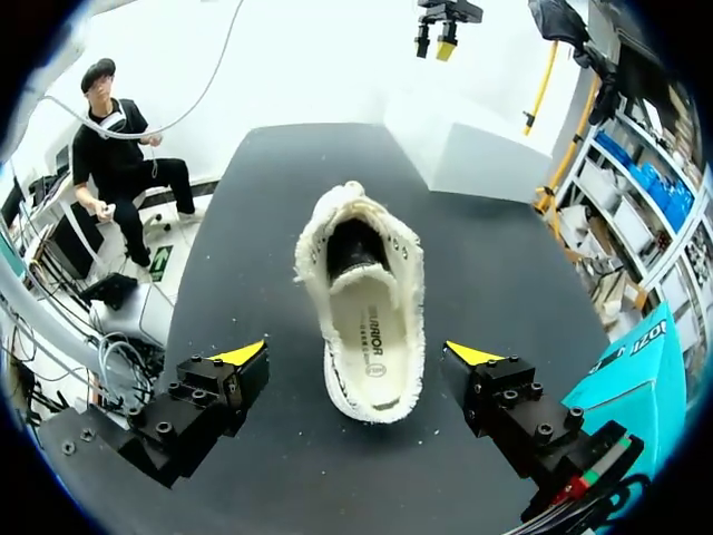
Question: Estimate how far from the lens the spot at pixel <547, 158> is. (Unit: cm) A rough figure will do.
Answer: Approximately 34 centimeters

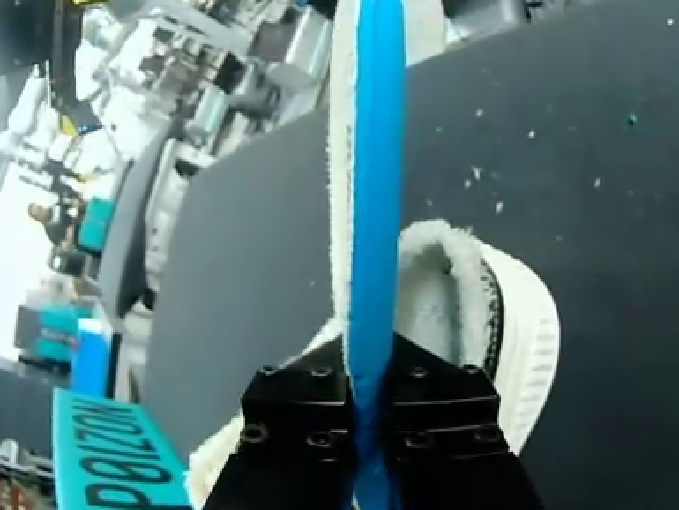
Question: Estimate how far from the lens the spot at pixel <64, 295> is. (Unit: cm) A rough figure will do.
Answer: Approximately 421 centimeters

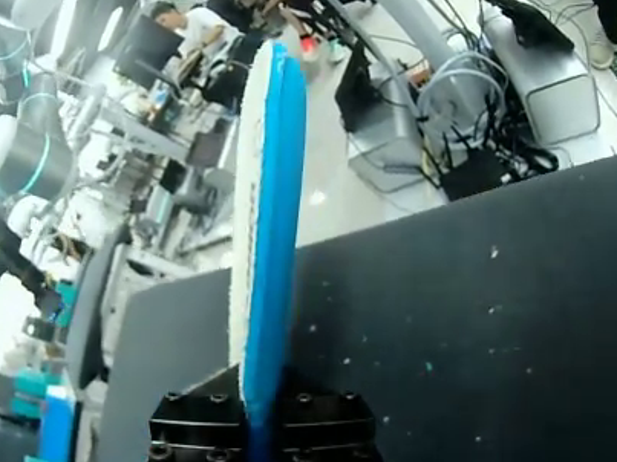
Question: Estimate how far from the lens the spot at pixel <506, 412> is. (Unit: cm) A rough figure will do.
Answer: Approximately 11 centimeters

